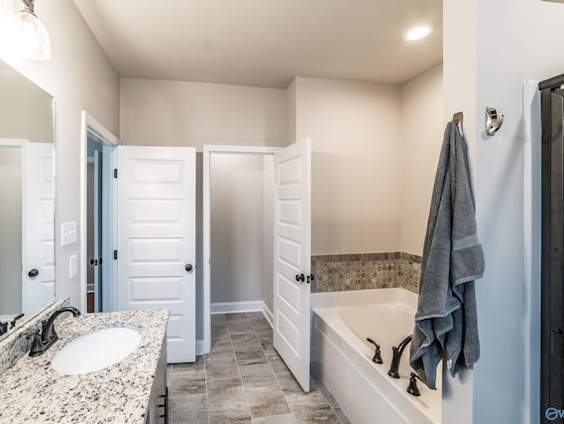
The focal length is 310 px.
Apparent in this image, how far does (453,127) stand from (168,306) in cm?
266

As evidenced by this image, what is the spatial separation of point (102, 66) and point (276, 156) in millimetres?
1613

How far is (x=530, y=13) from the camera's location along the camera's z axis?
1213 millimetres

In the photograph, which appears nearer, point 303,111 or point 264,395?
point 264,395

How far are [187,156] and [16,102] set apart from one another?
1636mm

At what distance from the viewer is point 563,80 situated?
1.12 meters

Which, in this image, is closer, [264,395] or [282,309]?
[264,395]

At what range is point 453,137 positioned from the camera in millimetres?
1182

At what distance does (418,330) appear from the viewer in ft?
4.08

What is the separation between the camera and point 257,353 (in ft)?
10.1

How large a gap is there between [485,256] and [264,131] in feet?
7.91

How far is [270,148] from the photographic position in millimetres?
3127

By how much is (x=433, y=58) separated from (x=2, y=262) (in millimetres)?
3032

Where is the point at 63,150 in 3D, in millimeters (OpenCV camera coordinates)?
(-1212, -341, 1669)

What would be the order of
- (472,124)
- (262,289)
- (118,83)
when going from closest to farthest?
(472,124)
(118,83)
(262,289)

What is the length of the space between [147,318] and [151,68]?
219 cm

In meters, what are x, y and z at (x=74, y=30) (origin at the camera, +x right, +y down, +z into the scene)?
(-1.24, -1.09, 1.80)

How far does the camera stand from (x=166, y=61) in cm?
255

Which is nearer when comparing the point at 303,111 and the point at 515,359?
the point at 515,359

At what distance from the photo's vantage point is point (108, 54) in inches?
95.0

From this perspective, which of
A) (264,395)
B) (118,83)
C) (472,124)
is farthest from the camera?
(118,83)

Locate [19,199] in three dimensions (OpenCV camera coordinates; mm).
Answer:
(-1075, -53, 1225)

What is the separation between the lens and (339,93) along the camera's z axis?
2958 mm
